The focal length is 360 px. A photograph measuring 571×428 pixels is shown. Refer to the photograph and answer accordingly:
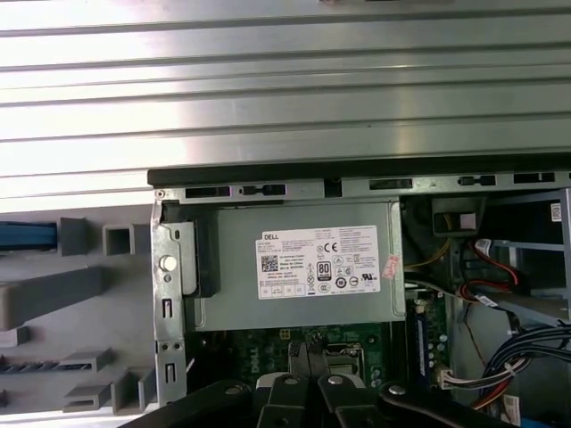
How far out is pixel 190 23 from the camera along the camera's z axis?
1.261 ft

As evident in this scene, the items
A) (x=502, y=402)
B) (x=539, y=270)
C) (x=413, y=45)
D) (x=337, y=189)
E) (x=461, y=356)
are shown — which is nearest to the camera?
(x=337, y=189)

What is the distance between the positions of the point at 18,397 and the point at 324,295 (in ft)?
1.18

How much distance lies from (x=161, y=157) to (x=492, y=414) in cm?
40.8

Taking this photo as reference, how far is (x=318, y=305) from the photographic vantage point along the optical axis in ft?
0.73

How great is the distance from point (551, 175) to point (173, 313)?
0.25 meters

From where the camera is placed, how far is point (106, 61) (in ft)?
1.25

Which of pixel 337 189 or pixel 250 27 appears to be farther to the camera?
pixel 250 27

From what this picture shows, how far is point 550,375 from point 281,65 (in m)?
0.44

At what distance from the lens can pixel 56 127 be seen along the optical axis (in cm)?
37.9

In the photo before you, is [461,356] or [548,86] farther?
[548,86]

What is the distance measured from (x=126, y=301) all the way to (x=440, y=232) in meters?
0.31

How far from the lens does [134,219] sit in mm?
374

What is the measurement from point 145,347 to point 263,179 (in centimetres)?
25.9

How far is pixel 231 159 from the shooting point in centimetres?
38.2

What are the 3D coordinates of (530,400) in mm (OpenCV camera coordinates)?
(261, 193, 371)

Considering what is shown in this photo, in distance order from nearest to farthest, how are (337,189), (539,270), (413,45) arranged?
(337,189)
(539,270)
(413,45)

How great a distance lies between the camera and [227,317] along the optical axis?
0.725 ft

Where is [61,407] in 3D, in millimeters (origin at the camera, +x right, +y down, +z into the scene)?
(-232, 197, 363)

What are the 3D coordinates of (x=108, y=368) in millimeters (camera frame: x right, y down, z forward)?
(-184, 157, 366)

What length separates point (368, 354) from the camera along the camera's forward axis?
36.1 centimetres

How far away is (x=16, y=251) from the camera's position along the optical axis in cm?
29.1

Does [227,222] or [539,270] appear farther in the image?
[539,270]
